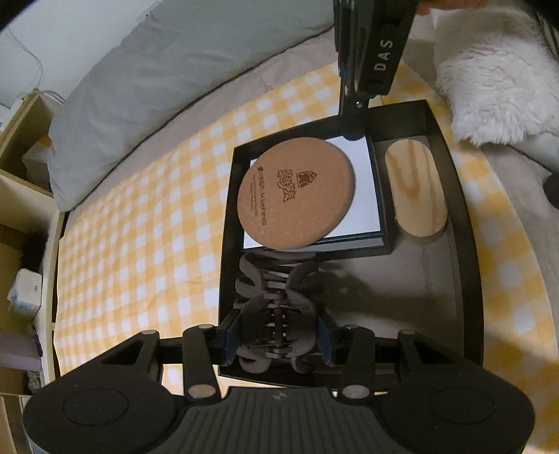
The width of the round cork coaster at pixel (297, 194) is ten centimetres.
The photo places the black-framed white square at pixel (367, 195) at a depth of seventeen centimetres.
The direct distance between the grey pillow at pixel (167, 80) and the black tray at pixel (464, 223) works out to forty-seven centimetres.
